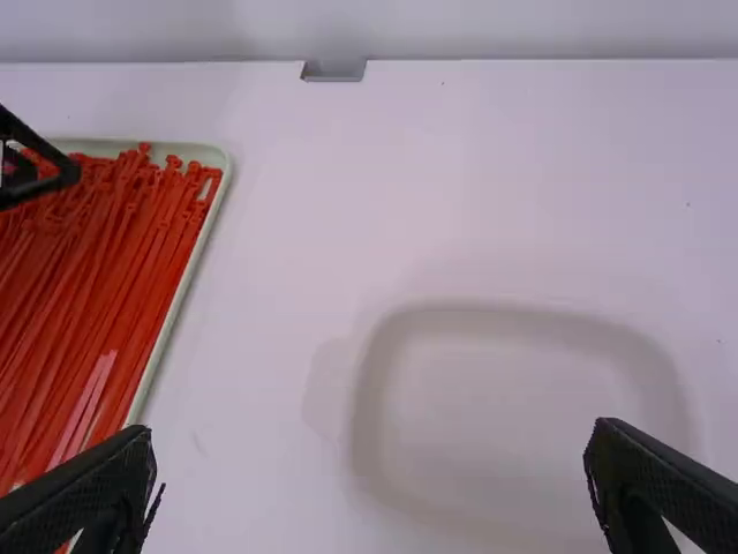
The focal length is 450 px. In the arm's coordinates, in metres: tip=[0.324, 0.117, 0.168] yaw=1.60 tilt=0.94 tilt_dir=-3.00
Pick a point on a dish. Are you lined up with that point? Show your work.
Dish: pixel (507, 404)
Going straight down, the gripper lands at: (423, 491)
Offset right in the image ≈ 0.056 m
Offset up in the image ≈ 0.050 m
Image right, in the arm's axes = (cos(yaw), sin(yaw)) = (cos(1.60), sin(1.60)) = (-0.029, 1.000)
Image up, in the arm's axes = (-sin(yaw), cos(yaw)) = (-1.000, -0.029)
Move = offset right × image right + offset up × image up = 0.056 × (-0.029, 1.000) + 0.050 × (-1.000, -0.029) = (-0.052, 0.055) m
Target = tip + move = (0.324, 0.117) + (-0.052, 0.055) = (0.272, 0.172) m
Distance to move = √((-0.052)² + 0.055²) = 0.076 m
Lined up (within 0.02 m)? 0.076 ≥ 0.02, so no
